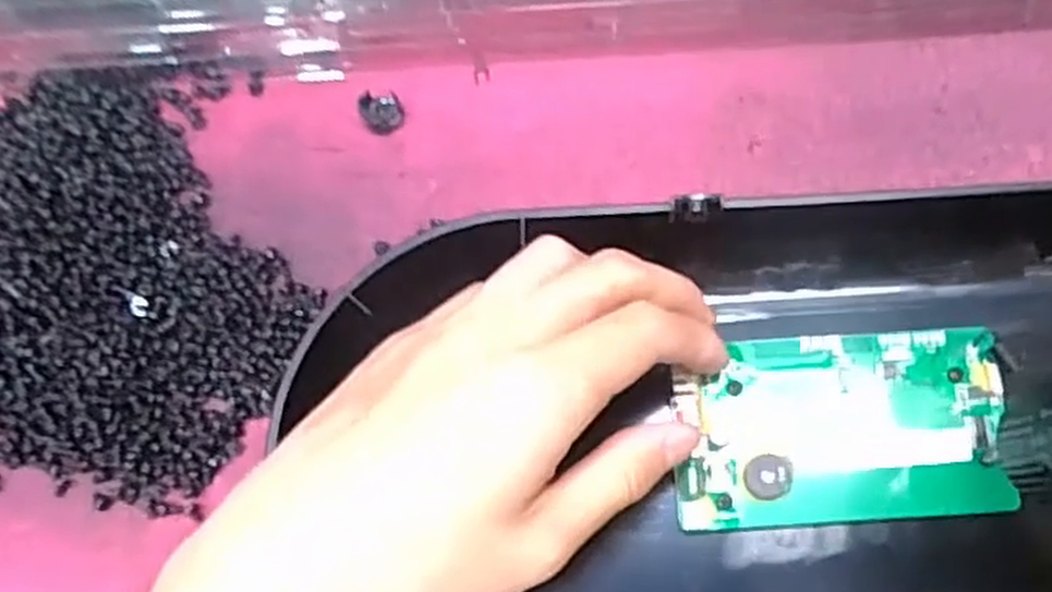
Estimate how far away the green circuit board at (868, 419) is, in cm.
27.8
